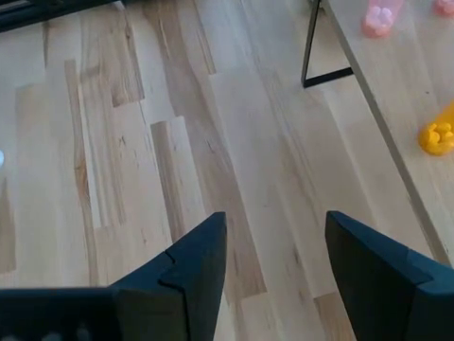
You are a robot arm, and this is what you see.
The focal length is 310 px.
(1) how far to the pink bottle at <379, 15> from the fingertips
In inches, please. Leave out the unit.
Solution: 8.1
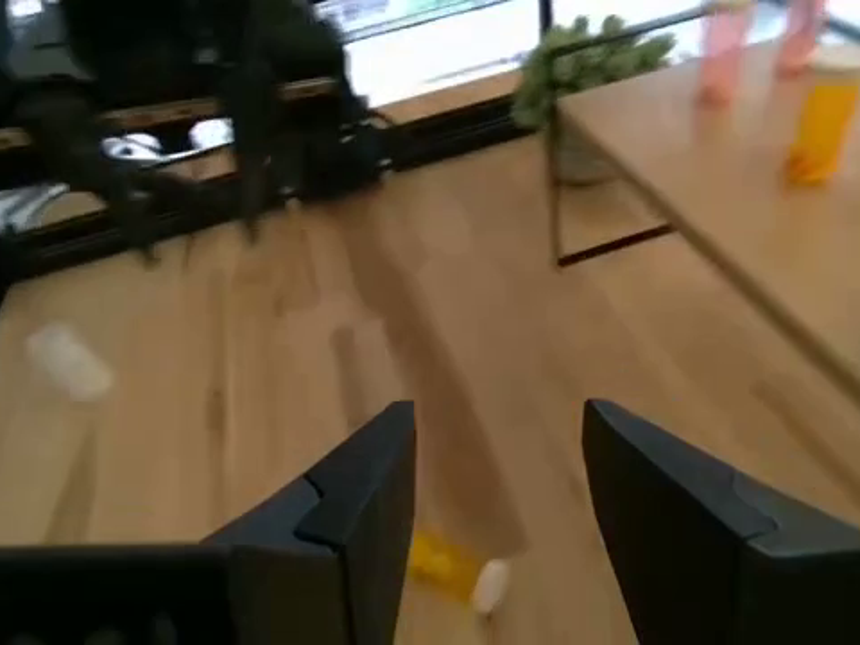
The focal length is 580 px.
(2) how far to the white cap at <834, 60> from the fingertips
In inches, please. Leave out the unit.
Solution: 9.9
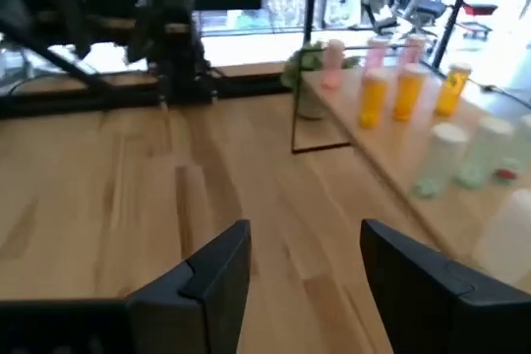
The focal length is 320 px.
(3) how far to the pink white-capped bottle at <334, 50> from the fingertips
In inches, please. Leave out the unit.
Solution: 13.9
